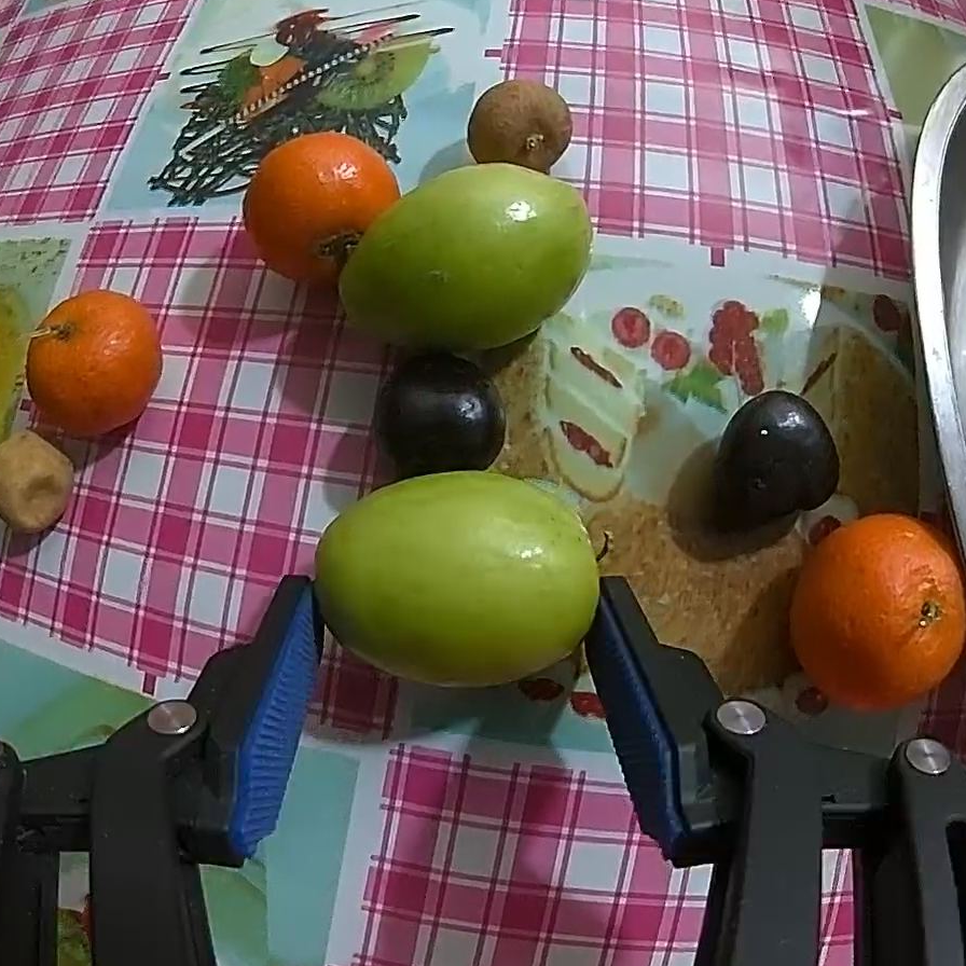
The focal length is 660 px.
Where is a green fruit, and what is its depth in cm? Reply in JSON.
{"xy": [459, 575], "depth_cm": 10.3}
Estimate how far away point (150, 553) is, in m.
0.15
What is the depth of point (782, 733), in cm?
6.9
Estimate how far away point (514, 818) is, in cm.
12.4
